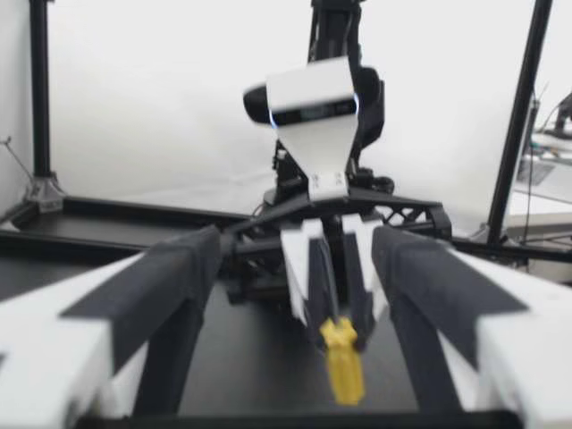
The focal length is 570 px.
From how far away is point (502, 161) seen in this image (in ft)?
2.948

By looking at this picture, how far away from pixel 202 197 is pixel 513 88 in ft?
1.797

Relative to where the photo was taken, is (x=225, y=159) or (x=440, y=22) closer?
(x=440, y=22)

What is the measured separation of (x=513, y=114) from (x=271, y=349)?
537 mm

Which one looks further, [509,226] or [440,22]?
[509,226]

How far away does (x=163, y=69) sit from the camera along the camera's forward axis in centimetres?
95.1

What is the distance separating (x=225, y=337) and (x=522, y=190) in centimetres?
85.0

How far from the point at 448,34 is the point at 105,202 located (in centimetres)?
60.0

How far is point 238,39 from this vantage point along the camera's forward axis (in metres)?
0.978

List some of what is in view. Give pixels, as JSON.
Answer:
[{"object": "screwdriver", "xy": [342, 361]}]

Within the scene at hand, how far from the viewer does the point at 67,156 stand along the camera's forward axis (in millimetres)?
943

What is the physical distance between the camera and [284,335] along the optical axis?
0.612 metres

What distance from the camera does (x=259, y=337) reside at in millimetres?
603

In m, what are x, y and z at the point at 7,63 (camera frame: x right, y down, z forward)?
(-0.407, -0.204, 0.781)

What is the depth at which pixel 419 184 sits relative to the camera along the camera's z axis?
96.9 centimetres

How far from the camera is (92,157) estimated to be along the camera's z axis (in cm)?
95.9

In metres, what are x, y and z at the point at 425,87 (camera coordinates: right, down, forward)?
(0.196, -0.201, 0.918)
